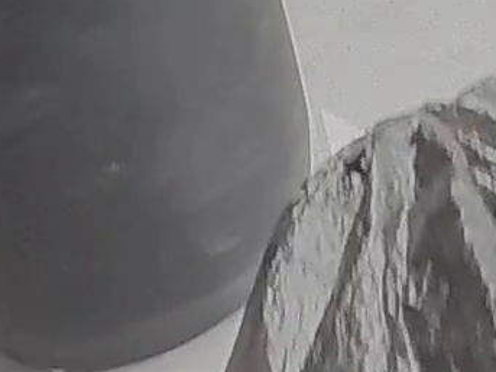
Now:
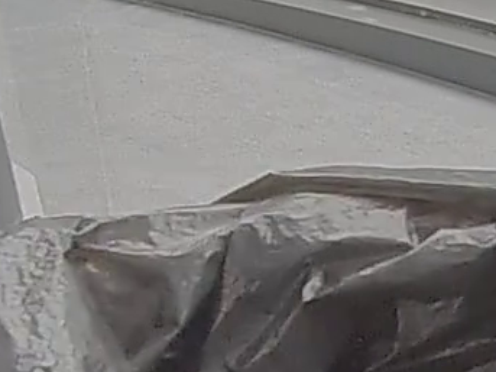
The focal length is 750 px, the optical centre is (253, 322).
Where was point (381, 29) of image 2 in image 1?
out of view
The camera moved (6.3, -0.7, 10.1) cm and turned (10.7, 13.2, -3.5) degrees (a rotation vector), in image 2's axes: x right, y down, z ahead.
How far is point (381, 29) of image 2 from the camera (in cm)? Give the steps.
In image 1: out of view, so can't triangulate
Depth ≈ 87.7 cm
